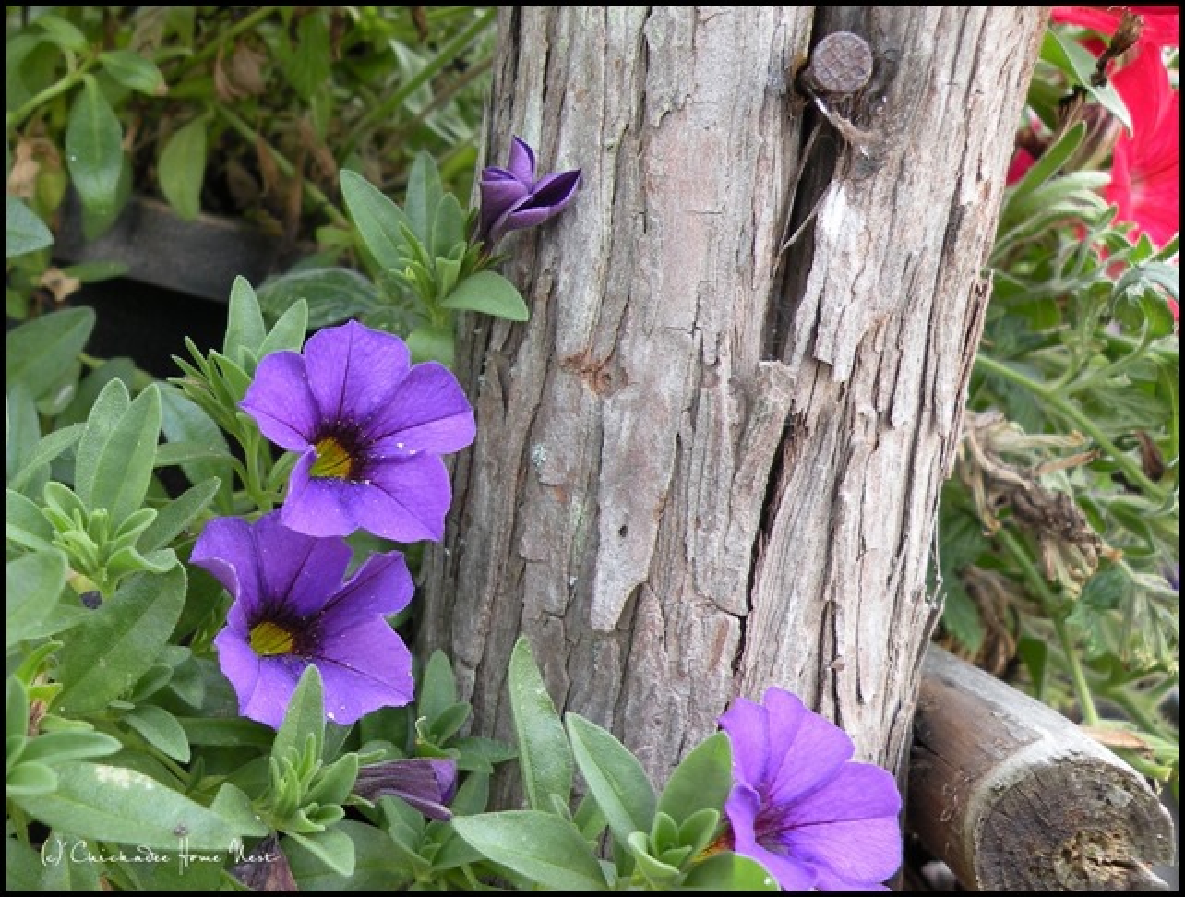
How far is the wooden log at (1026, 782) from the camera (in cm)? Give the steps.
Edges: (911, 745), (1165, 885)
Actual size ≈ 4.5 cm
Apparent size = sqrt((1165 - 911)^2 + (885 - 745)^2) = 290 px
Focal length ≈ 2500 px
Distance from the camera = focal length * actual size / apparent size = 2500 * 4.5 / 290 = 38.8 cm
